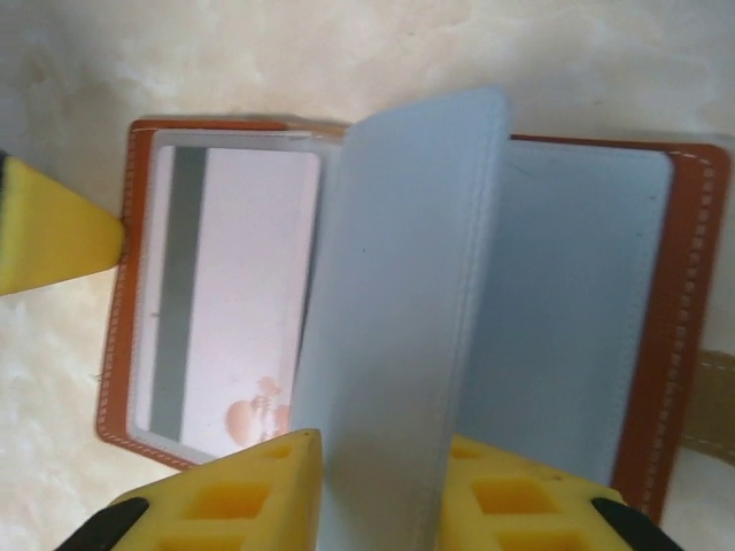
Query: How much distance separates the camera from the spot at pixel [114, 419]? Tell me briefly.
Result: From the lens, the spot at pixel [114, 419] is about 0.151 m away.
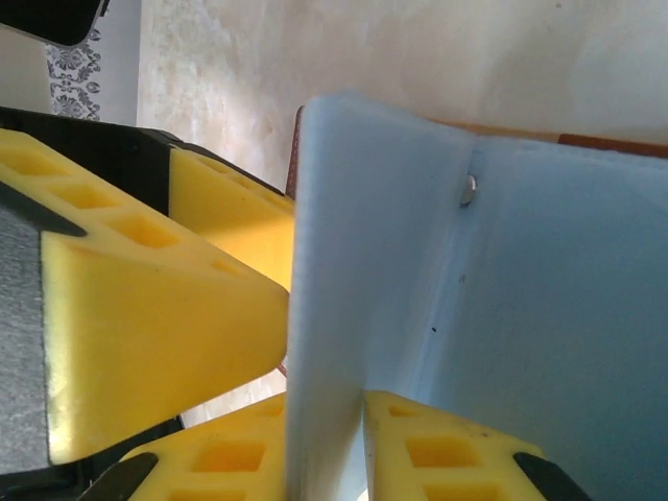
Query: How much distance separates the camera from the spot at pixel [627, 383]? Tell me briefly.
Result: From the lens, the spot at pixel [627, 383] is about 0.065 m away.
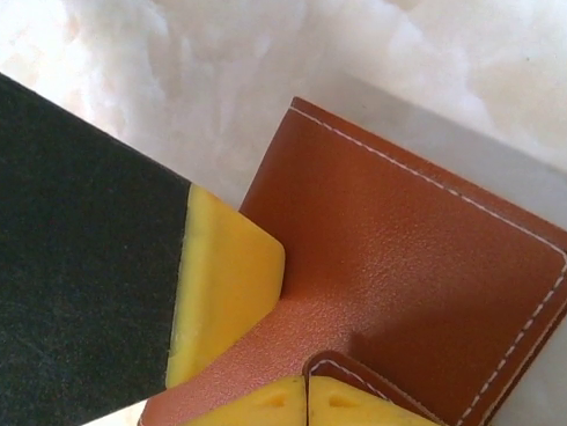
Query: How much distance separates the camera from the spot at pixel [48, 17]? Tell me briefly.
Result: From the lens, the spot at pixel [48, 17] is about 0.207 m away.
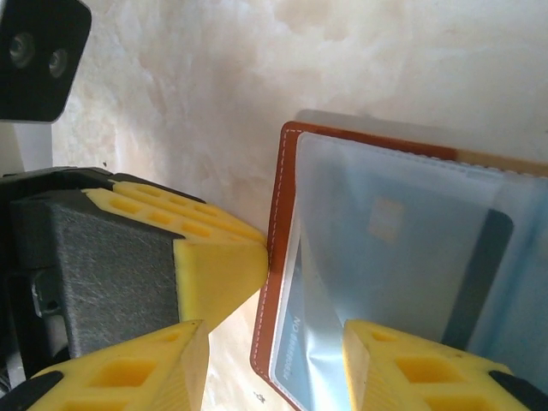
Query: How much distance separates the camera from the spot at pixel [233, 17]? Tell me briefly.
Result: From the lens, the spot at pixel [233, 17] is about 0.139 m away.
